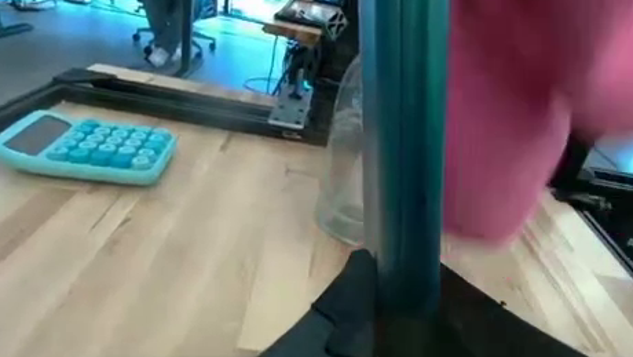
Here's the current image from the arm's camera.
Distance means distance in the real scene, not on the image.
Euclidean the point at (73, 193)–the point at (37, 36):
3650 millimeters
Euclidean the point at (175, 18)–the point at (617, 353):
3380 millimeters
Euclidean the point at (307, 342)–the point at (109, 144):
487 millimeters
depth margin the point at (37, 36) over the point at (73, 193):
3006 millimeters
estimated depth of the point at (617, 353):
356 millimeters
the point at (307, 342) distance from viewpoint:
63 millimeters
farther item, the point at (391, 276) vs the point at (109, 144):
the point at (109, 144)
